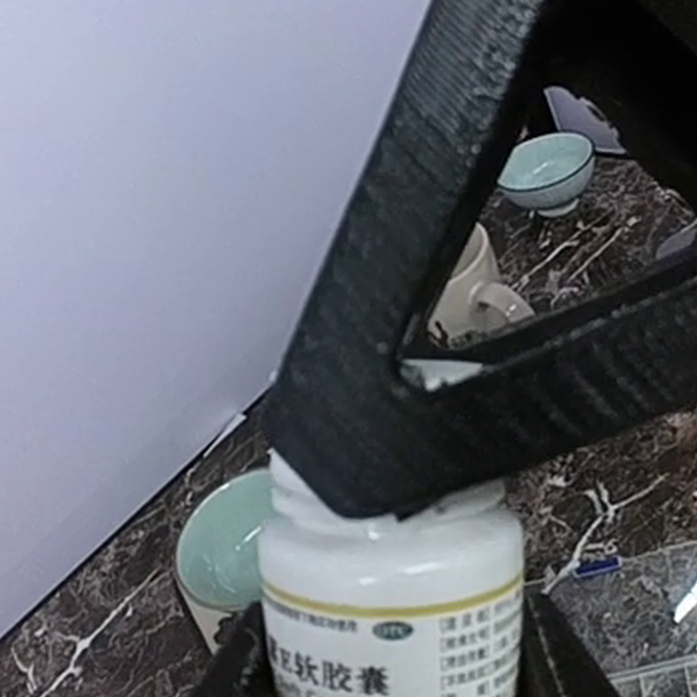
1. To put the mug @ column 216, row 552 dead centre, is aiming the camera a bit more to the left the correct fix?
yes
2. In 'the mug is ___ the camera than the small white bottle @ column 390, row 616', which phrase, farther from or closer to, would make the sentence right?
farther from
3. Suppose a half-photo thumbnail must exclude the mug. Which half, right or left, should it show?
right
